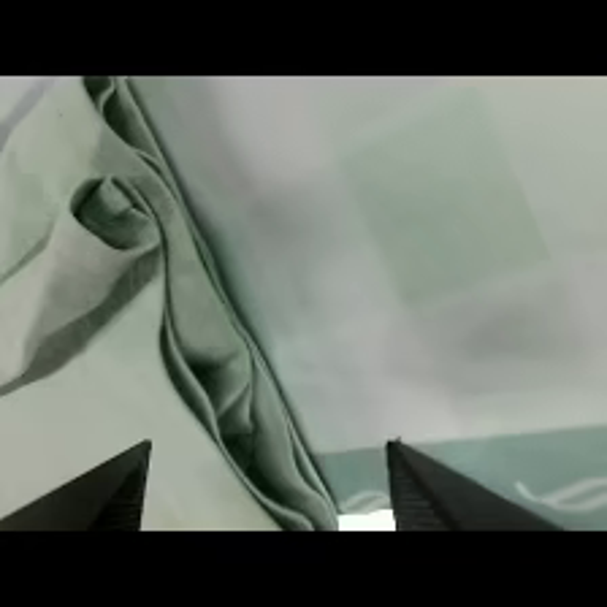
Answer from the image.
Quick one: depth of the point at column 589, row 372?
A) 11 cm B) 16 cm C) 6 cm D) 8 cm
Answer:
B)
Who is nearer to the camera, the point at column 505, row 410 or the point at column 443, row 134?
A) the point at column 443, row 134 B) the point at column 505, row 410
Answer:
A)
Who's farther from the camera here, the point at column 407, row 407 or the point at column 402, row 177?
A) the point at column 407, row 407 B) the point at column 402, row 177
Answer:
A)
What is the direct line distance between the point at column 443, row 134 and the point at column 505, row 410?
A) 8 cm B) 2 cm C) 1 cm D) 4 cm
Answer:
A)
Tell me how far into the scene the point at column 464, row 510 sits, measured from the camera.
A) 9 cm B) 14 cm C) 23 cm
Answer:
B)
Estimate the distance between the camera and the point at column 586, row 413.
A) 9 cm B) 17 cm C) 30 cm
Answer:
B)
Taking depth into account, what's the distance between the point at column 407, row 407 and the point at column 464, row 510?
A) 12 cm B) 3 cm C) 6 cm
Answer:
C)
